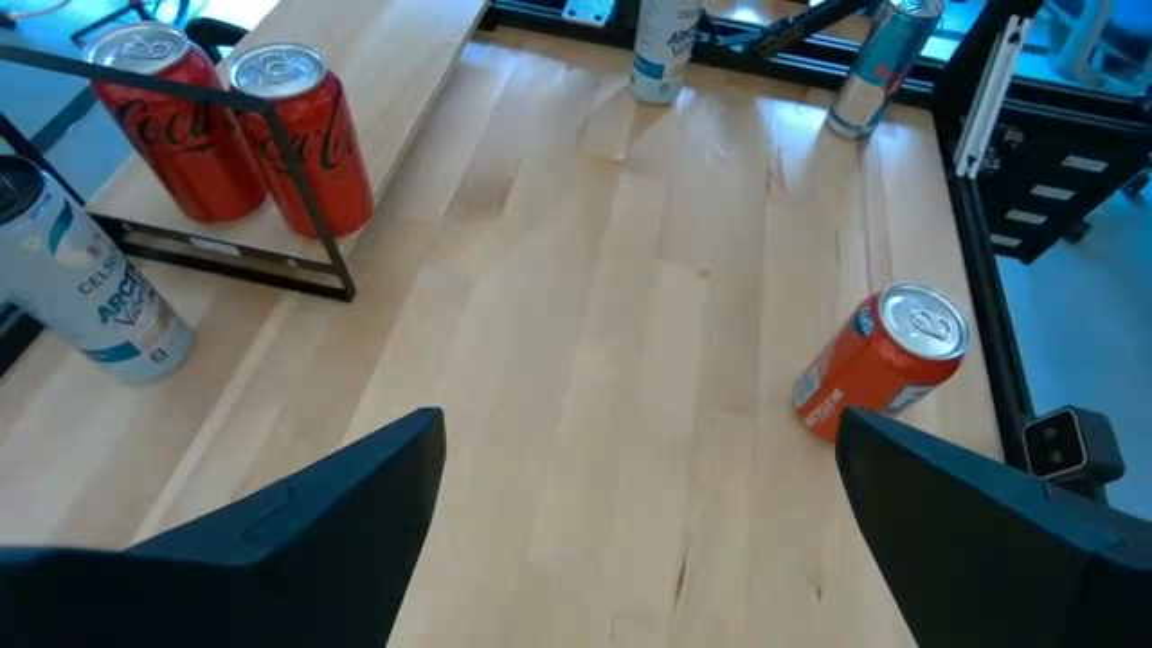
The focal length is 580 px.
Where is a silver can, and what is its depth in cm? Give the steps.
Position in the image: (857, 119)
Opposite edges: (860, 52), (905, 75)
Span in pixels = sqrt((905 - 860)**2 + (75 - 52)**2) = 51 px
True span ~ 4.8 cm
Depth = focal length * true span / span in pixels = 580 * 4.8 / 51 = 54.6 cm
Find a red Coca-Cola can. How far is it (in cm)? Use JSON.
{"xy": [182, 132], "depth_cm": 35.5}
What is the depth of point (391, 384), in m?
0.420
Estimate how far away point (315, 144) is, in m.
0.353
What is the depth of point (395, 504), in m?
0.085
